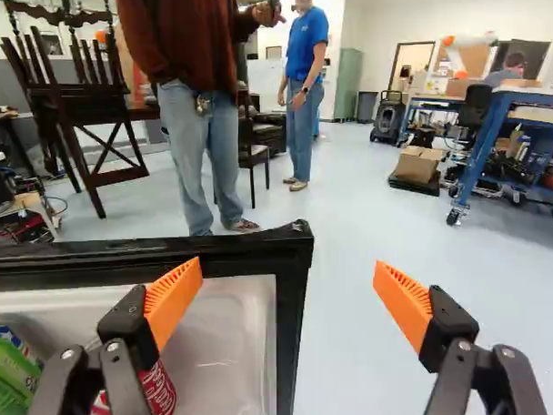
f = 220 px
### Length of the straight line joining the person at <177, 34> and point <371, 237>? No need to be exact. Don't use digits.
one hundred fifty-seven centimetres

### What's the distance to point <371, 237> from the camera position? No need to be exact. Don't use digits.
one hundred fifty-four centimetres

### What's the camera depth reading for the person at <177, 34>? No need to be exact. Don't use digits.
ninety-four centimetres

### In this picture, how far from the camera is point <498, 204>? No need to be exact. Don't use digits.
two hundred centimetres

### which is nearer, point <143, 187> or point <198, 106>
point <198, 106>

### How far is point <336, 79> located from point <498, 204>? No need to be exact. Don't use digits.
five hundred thirty-two centimetres

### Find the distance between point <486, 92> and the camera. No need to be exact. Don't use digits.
two hundred seventy-six centimetres

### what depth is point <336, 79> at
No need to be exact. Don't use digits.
five hundred ninety-eight centimetres

